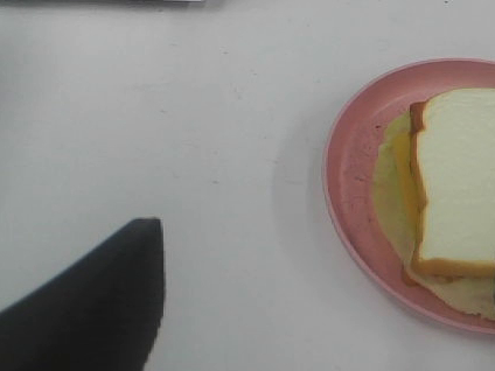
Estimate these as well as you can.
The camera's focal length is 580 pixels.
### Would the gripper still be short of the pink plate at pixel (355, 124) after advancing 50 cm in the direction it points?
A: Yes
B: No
B

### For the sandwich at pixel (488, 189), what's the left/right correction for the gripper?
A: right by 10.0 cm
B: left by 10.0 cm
A

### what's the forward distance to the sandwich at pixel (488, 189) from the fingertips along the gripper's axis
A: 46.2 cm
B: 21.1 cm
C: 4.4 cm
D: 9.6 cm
B

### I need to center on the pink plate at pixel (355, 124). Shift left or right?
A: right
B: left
A

